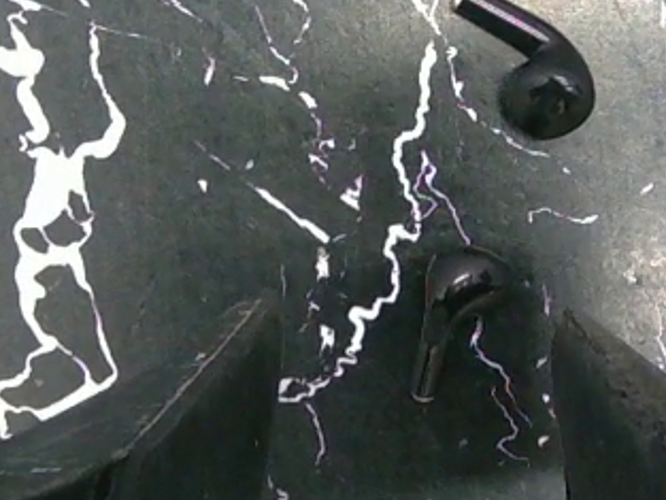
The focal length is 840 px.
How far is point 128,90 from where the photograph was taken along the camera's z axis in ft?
0.541

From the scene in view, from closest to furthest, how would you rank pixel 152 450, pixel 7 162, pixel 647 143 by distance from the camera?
pixel 152 450 → pixel 647 143 → pixel 7 162

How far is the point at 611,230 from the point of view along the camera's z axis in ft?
0.510

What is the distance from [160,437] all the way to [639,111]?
106mm

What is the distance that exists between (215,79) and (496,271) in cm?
6.5

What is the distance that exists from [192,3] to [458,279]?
73 millimetres

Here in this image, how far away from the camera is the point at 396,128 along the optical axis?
15.8 cm

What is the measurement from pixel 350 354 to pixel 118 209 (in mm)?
54

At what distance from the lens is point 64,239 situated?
174 millimetres

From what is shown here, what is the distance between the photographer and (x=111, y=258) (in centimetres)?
17.3

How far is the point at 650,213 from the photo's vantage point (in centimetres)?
15.3

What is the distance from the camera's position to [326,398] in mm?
173

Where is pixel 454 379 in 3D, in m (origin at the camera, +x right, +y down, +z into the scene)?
(0.025, 0.026, 0.167)

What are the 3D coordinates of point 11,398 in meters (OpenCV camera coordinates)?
(-0.067, 0.031, 0.184)

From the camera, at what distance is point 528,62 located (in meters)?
0.144

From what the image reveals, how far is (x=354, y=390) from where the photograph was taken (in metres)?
0.171

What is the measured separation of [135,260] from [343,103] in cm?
5.3

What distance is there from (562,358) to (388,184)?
49 mm

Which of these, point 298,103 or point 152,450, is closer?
point 152,450

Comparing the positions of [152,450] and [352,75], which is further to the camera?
[352,75]

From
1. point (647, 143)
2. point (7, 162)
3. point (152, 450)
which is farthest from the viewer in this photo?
point (7, 162)

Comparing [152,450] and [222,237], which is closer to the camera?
[152,450]

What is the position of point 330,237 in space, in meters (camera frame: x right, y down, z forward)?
(0.000, -0.003, 0.165)
